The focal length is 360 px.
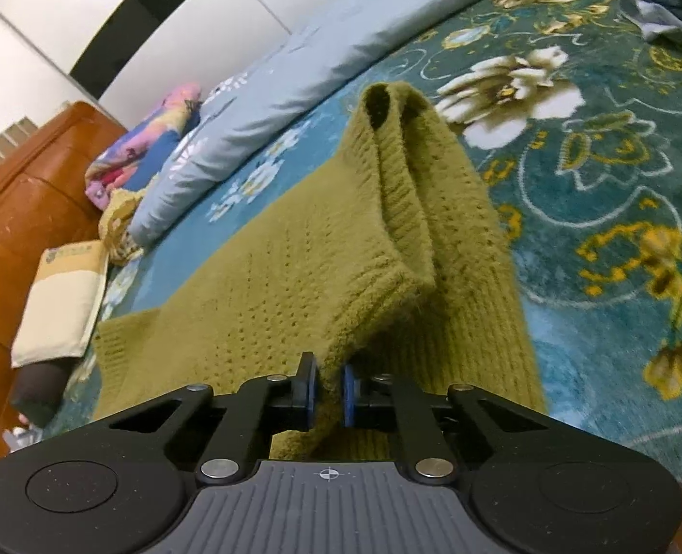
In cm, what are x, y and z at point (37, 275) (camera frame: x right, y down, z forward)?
(-89.3, -0.6, 79.5)

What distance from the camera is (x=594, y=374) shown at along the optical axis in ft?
0.409

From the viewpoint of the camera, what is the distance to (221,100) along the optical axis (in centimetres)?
118.9

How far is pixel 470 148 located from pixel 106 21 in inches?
86.51

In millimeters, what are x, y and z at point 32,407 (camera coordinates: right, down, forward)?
(-718, 305, 574)

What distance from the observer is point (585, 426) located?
0.116m

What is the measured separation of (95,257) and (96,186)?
1.612 ft

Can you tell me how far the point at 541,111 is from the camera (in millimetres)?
223

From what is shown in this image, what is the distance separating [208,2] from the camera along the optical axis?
1.387 meters

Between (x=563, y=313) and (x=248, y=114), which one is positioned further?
(x=248, y=114)

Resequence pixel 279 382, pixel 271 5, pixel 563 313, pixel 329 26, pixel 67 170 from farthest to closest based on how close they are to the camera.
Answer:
pixel 271 5, pixel 67 170, pixel 329 26, pixel 563 313, pixel 279 382

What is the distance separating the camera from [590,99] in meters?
0.195

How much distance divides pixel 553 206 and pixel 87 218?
57.86 inches

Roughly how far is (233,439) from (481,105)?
31.3 cm

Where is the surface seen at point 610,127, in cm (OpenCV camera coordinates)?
(17.8, -9.9, 17.5)

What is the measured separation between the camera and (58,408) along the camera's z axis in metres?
0.613

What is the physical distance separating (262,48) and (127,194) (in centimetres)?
121.8

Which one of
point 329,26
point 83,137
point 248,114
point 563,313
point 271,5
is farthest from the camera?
point 271,5

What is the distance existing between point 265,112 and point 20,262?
3.068 feet

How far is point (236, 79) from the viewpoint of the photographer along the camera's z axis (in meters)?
1.332

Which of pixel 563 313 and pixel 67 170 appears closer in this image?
pixel 563 313

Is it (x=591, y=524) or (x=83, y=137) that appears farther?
(x=83, y=137)

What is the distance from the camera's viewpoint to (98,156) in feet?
4.296
